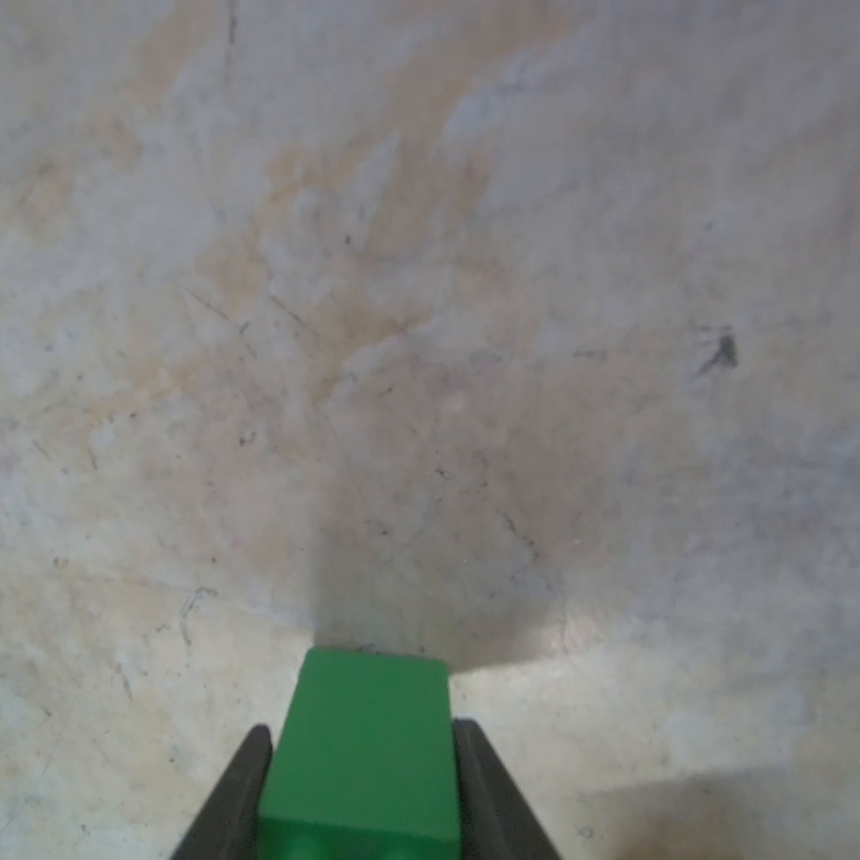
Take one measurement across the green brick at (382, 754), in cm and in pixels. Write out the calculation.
Actual size ≈ 3.0 cm
Edges: (274, 754), (453, 754)
Size in pixels = 453 - 274 = 179 px
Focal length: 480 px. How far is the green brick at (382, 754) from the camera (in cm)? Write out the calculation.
Distance from the camera = focal length × actual size / size in pixels = 480 × 3.0 / 179 = 8.0 cm
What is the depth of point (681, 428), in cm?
8.6
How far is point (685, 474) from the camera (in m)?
0.087
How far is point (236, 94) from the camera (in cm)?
8.4
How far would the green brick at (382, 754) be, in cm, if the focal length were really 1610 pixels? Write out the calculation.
Distance from the camera = focal length × actual size / size in pixels = 1610 × 3.0 / 179 = 27.0 cm
